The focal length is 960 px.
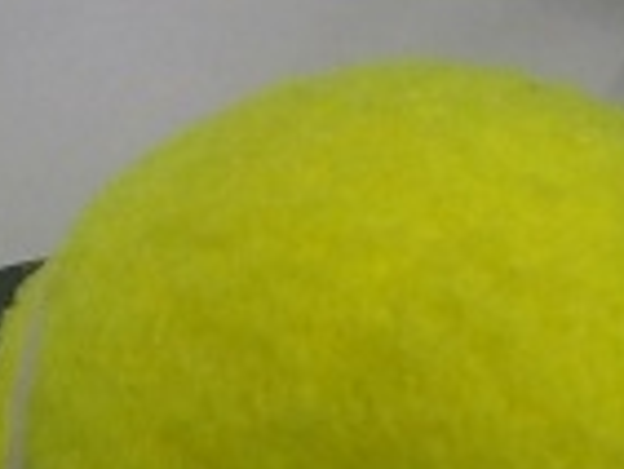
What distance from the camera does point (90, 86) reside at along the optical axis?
21.3 centimetres

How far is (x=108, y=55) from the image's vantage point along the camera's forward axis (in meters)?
0.219

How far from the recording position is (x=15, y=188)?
0.195 metres

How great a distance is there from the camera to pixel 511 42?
247mm

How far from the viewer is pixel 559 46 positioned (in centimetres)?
24.9

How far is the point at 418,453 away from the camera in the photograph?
5.1cm

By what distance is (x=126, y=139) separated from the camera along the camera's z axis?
0.207 m

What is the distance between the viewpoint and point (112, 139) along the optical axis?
0.206 m

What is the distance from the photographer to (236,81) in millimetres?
222
